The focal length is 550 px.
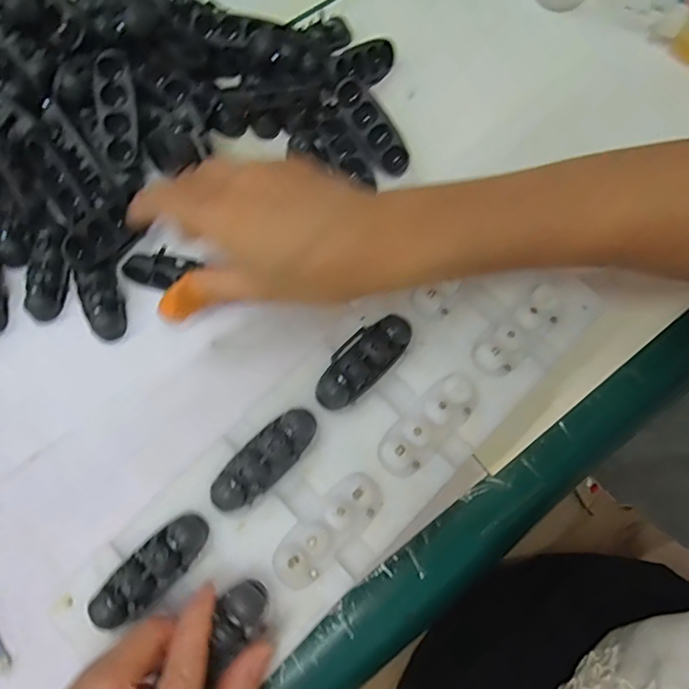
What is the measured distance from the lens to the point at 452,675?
0.388 meters

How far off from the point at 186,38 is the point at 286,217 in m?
0.184

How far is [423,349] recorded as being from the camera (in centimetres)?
30.0

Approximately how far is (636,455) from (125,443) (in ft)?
3.811

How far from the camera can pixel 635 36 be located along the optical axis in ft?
1.271

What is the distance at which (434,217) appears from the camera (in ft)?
0.826

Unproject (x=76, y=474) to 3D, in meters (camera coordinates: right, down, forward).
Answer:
(-0.147, 0.071, 0.299)

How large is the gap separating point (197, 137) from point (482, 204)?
17.3 cm

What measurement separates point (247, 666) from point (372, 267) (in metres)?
0.183

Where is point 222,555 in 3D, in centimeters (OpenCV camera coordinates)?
(-6.0, 10.3, 26.6)

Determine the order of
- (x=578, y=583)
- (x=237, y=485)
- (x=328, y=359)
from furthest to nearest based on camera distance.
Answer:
1. (x=578, y=583)
2. (x=328, y=359)
3. (x=237, y=485)

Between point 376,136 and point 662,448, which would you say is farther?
point 662,448

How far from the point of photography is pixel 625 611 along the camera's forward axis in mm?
390

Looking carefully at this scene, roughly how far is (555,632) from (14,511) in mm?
366

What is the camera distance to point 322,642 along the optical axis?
27.6 centimetres

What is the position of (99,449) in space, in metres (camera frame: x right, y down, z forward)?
(-0.136, 0.058, 0.304)

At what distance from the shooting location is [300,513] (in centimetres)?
27.6

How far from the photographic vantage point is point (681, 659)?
22.8 centimetres

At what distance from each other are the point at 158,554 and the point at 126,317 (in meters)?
0.139

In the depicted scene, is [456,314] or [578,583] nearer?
[456,314]

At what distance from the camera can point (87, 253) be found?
0.307 m

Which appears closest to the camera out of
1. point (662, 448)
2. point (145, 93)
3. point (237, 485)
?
point (237, 485)

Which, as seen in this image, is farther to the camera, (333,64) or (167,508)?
(333,64)
